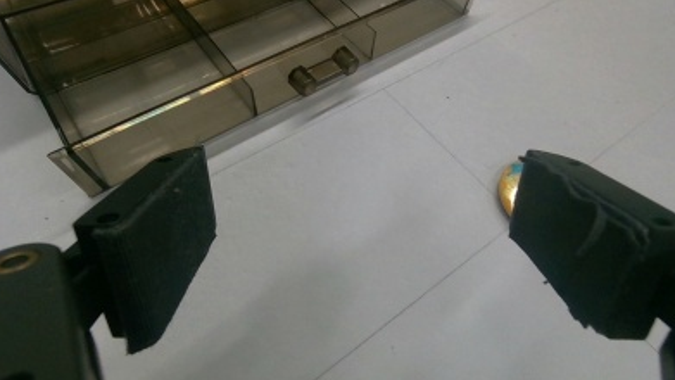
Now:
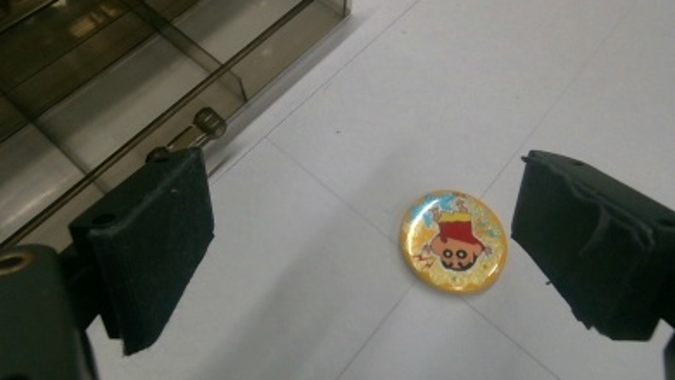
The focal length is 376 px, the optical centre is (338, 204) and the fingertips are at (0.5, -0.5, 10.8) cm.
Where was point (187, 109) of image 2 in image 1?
[329, 42]
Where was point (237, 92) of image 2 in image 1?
[368, 46]
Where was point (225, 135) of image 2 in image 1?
[349, 80]
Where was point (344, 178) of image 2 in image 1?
[450, 133]
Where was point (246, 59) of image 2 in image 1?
[380, 18]
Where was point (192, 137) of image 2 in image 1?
[329, 69]
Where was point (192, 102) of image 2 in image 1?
[334, 38]
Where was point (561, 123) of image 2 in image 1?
[659, 130]
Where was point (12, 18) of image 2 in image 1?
out of view
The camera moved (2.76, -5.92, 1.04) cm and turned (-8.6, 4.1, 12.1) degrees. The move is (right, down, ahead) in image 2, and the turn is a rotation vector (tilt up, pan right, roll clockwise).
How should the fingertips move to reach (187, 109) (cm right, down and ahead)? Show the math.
Match in image 1: (329, 42)
Lens distortion: small
Without the rotation = (329, 42) rotated by (8.6, -4.1, -12.1) degrees = (257, -22)
Shift in y = -22 - 109 = -131 px
Pixels from centre = -22 - 204 = -226 px
Depth = (focal length * move down - pixels from centre * move ahead) / shift = (376 * (-5.92) - (-226) * 1.04) / (-131) = (-2225.92 - (-235.04)) / (-131) = -1990.88 / (-131) = 15.2 cm
Right of the camera = (x - centre x) * depth / focal length = (187 - 338) * 15.2 / 376 = -6.1 cm
Down from the camera = (y - centre y) * depth / focal length = (109 - 204) * 15.2 / 376 = -3.8 cm
From the fingertips = (right, down, depth) - fingertips = (-6.1, -3.8, 15.2) - (0.5, -0.5, 10.8) = (-6.6, -3.3, 4.4) cm
Between the fingers? no
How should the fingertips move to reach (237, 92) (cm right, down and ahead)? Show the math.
Match in image 1: (368, 46)
Lens distortion: small
Without the rotation = (368, 46) rotated by (8.6, -4.1, -12.1) degrees = (300, -25)
Shift in y = -25 - 92 = -117 px
Pixels from centre = -25 - 204 = -229 px
Depth = (focal length * move down - pixels from centre * move ahead) / shift = (376 * (-5.92) - (-229) * 1.04) / (-117) = (-2225.92 - (-238.16)) / (-117) = -1987.76 / (-117) = 17.0 cm
Right of the camera = (x - centre x) * depth / focal length = (237 - 338) * 17.0 / 376 = -4.6 cm
Down from the camera = (y - centre y) * depth / focal length = (92 - 204) * 17.0 / 376 = -5.1 cm
From the fingertips = (right, down, depth) - fingertips = (-4.6, -5.1, 17.0) - (0.5, -0.5, 10.8) = (-5.1, -4.6, 6.2) cm
Between the fingers? no
